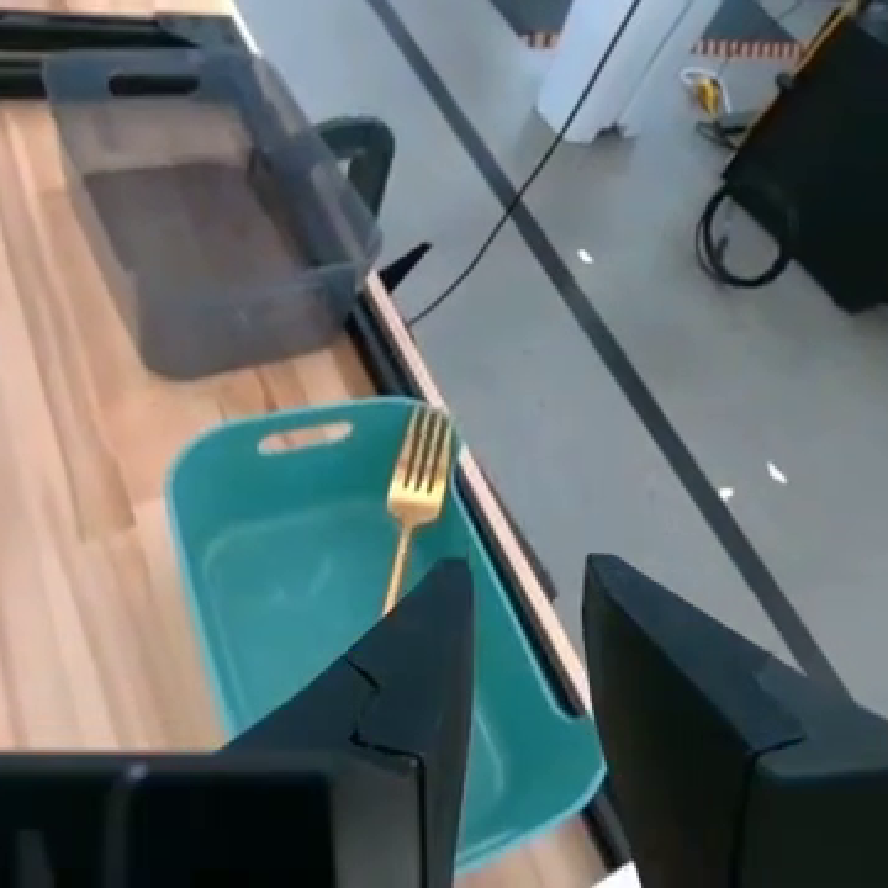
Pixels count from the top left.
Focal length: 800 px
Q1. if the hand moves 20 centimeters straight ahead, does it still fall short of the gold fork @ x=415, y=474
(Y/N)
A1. Y

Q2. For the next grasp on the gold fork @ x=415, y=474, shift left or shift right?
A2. Looks like left.

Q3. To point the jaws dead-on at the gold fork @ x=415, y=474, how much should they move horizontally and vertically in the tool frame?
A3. The gripper should go 3.3 centimeters to the left and 9.6 centimeters down.

